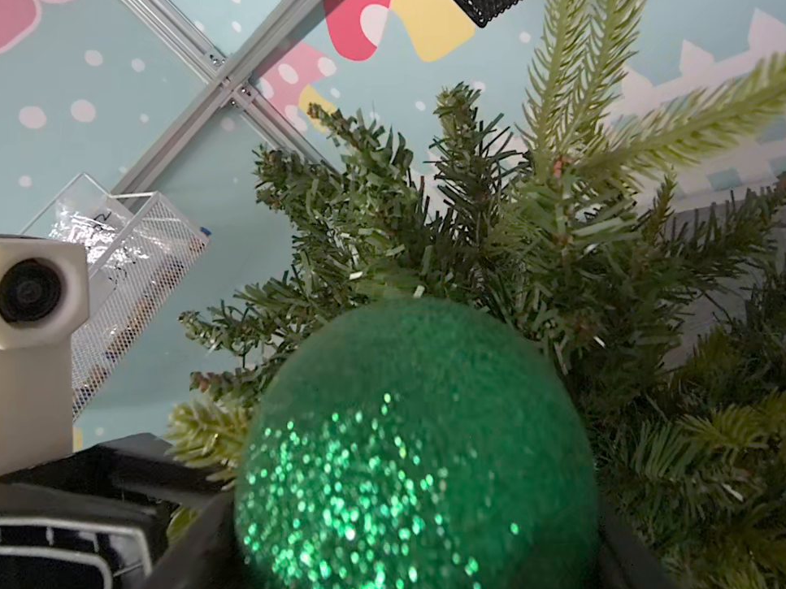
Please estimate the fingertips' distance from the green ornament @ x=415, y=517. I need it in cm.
2.9 cm.

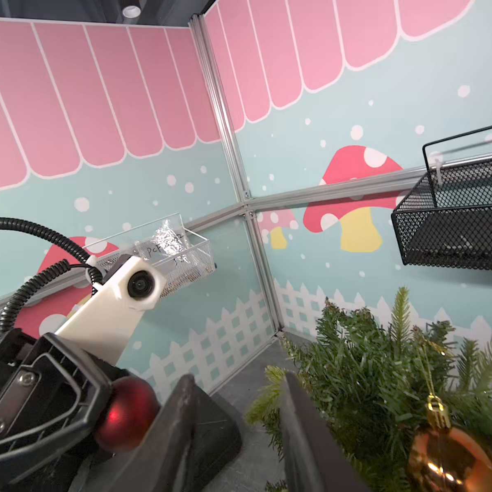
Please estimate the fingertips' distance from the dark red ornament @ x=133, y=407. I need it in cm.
5.5 cm.

